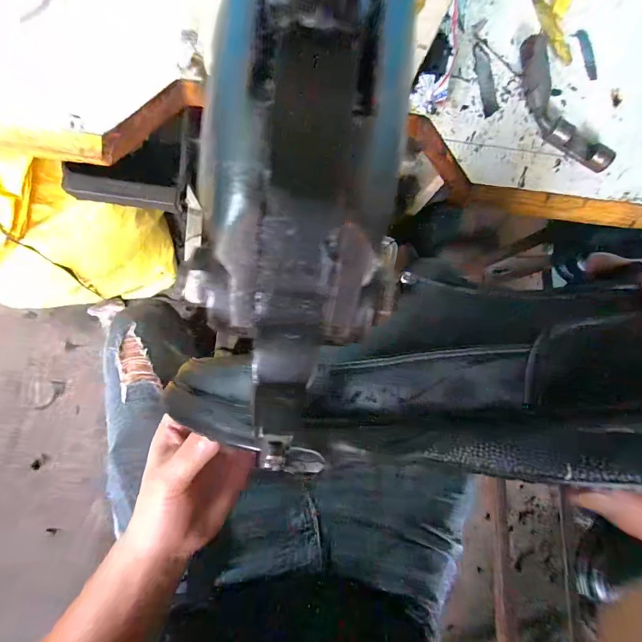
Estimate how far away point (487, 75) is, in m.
0.392
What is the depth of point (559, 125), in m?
0.372
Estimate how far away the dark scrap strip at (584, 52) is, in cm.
41.4
